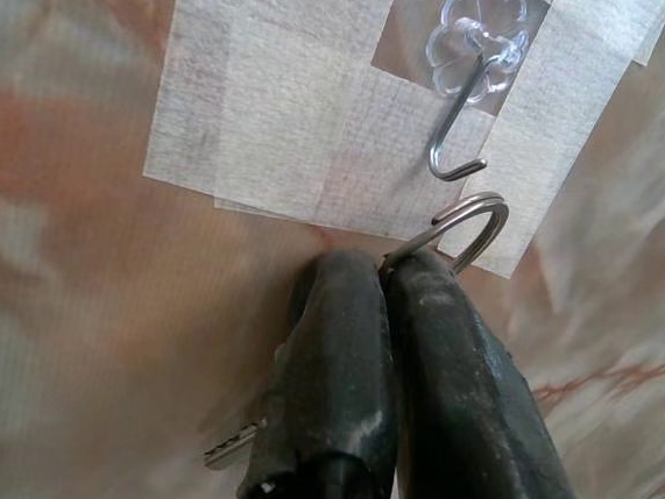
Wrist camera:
Operator: camera to point (19, 173) distance pls
Measure in mm.
Robot: approx. 72mm
Operator: Work out how far point (380, 93) is from the hook located at (451, 119). Measure in mm.
Robot: approx. 18mm
Operator: Estimate the distance between the camera and the hook located at (451, 119). Measure in mm.
Robot: approx. 97mm
Operator: Please tell me the depth of point (380, 93) as seen from the camera. Measure in mm.
Robot: approx. 89mm
Operator: How far away from the viewer does point (479, 21) sit? Measure in mm.
Robot: approx. 89mm
Operator: What distance is point (427, 220) from the camera at? Measure in mm.
Robot: approx. 109mm
Operator: Camera distance of point (143, 102)? Measure in mm.
Robot: approx. 74mm
Operator: Point (333, 1) is how far from the camera? Measure in mm.
Robot: approx. 77mm
